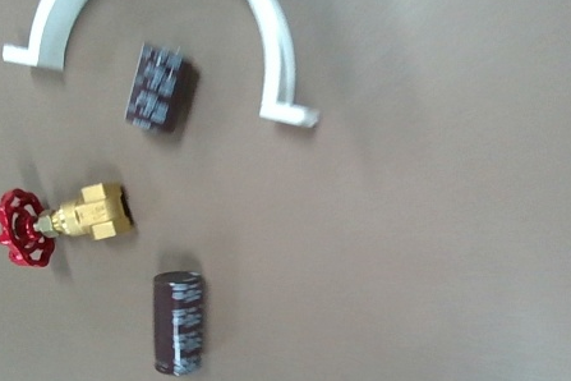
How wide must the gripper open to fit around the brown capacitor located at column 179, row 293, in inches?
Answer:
approx. 1.2 inches
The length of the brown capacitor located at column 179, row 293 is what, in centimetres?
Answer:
approx. 6.6 centimetres
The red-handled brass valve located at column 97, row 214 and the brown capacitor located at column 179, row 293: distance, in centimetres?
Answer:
approx. 7.3 centimetres
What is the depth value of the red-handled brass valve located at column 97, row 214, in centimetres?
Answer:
approx. 31.1 centimetres
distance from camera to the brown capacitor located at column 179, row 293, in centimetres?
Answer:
approx. 30.5 centimetres
